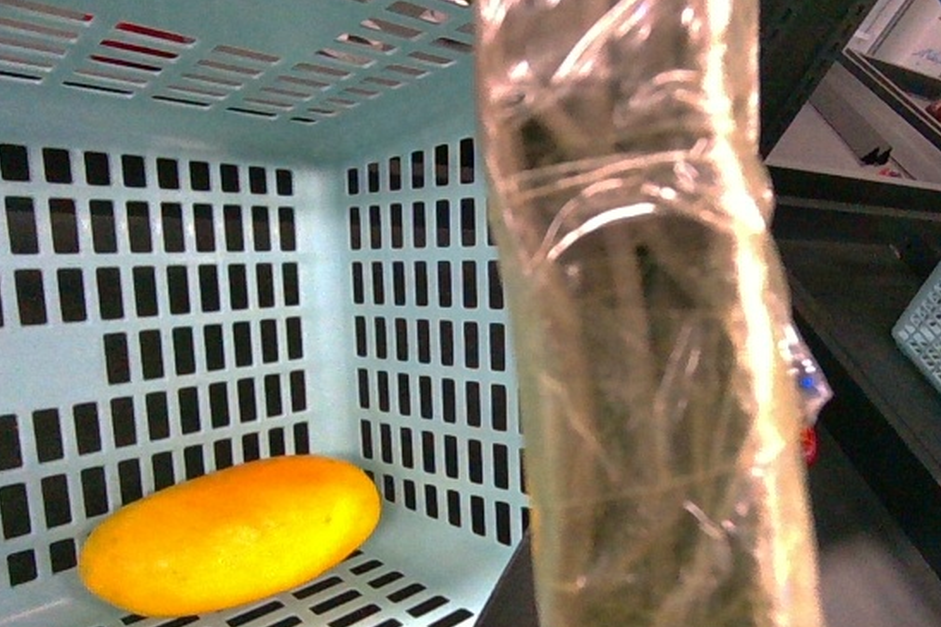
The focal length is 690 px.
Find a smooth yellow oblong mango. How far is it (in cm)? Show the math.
Location: (239, 535)
Opposite edges: (210, 474), (250, 600)
Span in the image = √((250 − 210)² + (600 − 474)²) = 132 px
True span ≈ 5.7 cm
Depth = focal length × true span / span in the image = 690 × 5.7 / 132 = 29.8 cm
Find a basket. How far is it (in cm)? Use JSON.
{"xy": [242, 256], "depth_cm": 31.5}
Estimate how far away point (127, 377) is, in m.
0.287
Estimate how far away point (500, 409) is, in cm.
29.2
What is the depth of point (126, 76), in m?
0.225
